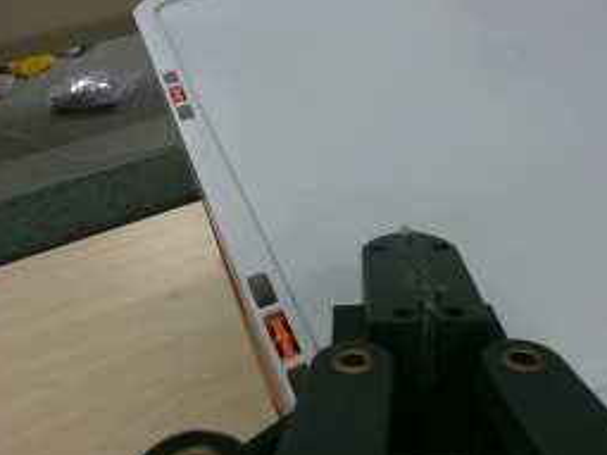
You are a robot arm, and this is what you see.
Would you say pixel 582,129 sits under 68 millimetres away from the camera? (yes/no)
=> no
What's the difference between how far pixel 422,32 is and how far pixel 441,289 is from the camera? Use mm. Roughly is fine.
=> 128 millimetres
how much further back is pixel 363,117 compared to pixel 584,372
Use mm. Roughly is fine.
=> 75 millimetres
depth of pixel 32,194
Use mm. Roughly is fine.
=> 1562 millimetres
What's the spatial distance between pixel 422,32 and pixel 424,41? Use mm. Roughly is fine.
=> 8 millimetres
